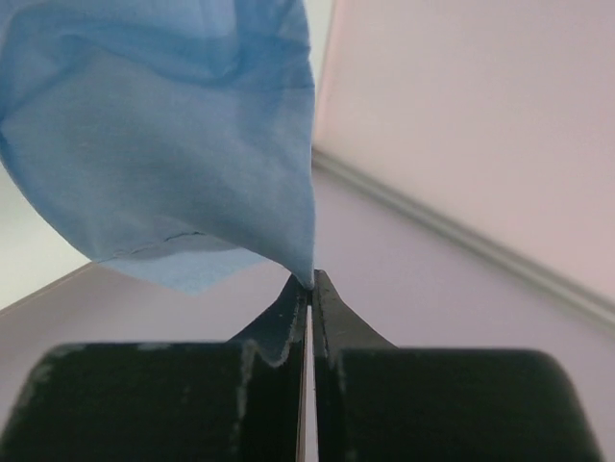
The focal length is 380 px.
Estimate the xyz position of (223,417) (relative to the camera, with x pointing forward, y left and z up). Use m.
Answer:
(0.031, 0.007, -0.016)

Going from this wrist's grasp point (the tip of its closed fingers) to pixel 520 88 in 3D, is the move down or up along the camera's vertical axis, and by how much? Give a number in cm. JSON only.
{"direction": "up", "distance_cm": 18.4}

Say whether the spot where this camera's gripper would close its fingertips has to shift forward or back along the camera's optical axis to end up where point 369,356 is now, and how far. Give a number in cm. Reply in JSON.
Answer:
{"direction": "back", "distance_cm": 11.6}

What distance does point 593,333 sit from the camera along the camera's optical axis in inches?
19.03

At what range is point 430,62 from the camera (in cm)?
50.4

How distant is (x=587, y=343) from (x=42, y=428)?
23.30 inches

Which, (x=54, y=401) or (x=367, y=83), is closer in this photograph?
(x=54, y=401)

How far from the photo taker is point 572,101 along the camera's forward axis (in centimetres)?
42.8

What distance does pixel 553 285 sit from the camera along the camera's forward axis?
0.52 metres

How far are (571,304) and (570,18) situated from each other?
35.4cm

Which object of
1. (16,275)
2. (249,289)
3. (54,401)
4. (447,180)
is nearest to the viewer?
(54,401)

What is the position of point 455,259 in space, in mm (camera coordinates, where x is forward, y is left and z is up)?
(547, -209, -46)

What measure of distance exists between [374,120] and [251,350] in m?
0.60

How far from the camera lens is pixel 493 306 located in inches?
19.38

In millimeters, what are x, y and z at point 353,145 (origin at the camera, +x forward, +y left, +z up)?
(649, -72, 140)

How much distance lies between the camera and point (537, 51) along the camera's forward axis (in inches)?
16.77

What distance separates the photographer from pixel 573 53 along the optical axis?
0.41 metres

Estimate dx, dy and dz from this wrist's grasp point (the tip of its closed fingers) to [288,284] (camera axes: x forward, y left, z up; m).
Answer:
(-0.023, 0.006, -0.002)

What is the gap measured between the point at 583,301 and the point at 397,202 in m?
0.29

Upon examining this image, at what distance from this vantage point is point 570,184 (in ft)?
1.53

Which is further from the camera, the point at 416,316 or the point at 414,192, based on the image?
the point at 414,192

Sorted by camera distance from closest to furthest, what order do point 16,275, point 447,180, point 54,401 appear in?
point 54,401, point 16,275, point 447,180

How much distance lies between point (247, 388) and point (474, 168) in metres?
0.56

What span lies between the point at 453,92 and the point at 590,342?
36.6cm

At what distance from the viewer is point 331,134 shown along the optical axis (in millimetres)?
666

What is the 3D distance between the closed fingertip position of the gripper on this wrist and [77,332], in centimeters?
34.4

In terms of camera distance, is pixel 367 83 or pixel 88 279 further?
pixel 367 83
